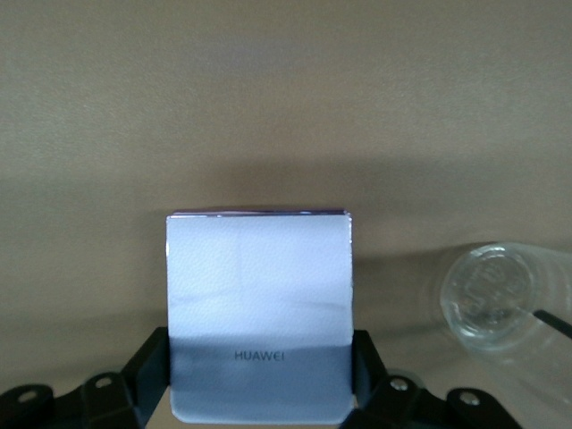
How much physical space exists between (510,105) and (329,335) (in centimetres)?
14.7

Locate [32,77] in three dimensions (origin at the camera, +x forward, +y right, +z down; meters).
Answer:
(0.149, -0.111, -0.060)

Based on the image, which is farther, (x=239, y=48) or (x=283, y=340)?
(x=239, y=48)

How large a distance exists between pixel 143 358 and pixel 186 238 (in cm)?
4.6

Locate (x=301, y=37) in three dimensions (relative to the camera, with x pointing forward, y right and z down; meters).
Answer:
(0.158, 0.006, -0.082)

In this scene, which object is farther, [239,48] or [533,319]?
[533,319]

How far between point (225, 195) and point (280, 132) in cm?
4.0

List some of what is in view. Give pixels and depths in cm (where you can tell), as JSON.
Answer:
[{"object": "phone", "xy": [259, 296], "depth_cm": 13.4}, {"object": "clear cup", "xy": [492, 299]}]

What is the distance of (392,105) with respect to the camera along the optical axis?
0.551 feet

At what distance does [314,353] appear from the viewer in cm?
13.4

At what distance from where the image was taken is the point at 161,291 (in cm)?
17.3

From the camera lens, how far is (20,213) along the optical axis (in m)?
0.159

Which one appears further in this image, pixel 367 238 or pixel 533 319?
pixel 533 319

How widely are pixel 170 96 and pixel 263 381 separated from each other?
128mm

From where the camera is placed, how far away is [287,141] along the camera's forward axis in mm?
166

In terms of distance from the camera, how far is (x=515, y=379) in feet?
0.677

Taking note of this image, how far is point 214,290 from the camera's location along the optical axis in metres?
0.135

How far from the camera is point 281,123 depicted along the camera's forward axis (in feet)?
0.538
